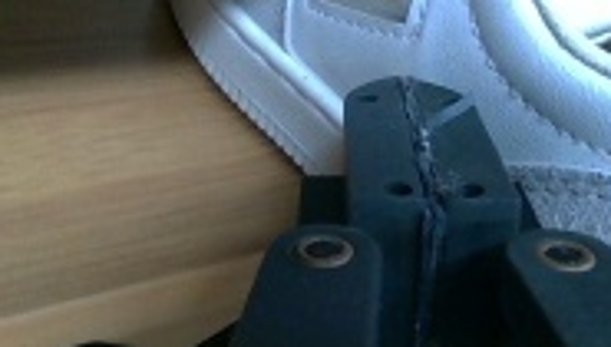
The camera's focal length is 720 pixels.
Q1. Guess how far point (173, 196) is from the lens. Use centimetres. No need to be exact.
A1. Estimated at 13 centimetres.

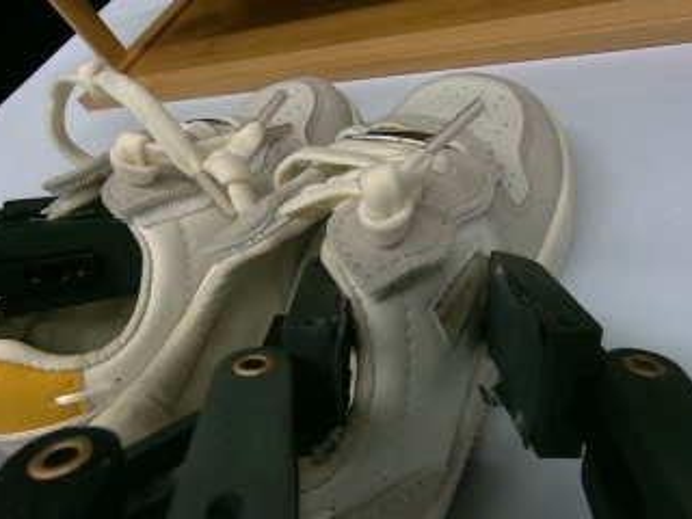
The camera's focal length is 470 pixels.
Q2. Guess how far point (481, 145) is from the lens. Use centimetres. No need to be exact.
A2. Estimated at 13 centimetres.

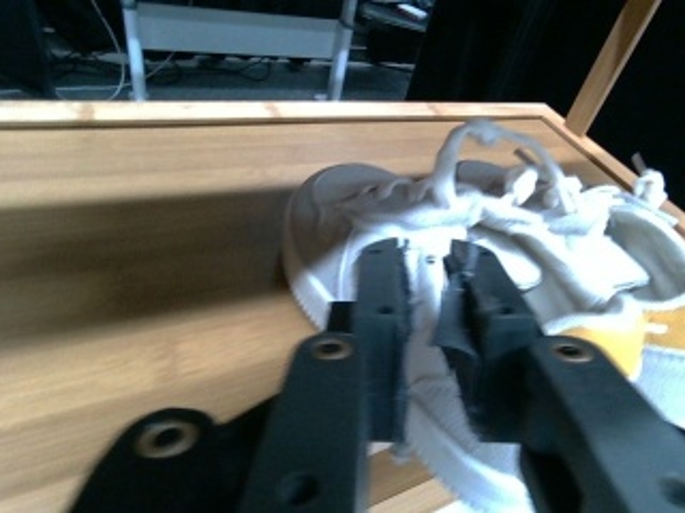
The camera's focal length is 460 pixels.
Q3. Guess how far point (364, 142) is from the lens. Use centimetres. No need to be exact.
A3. Estimated at 30 centimetres.

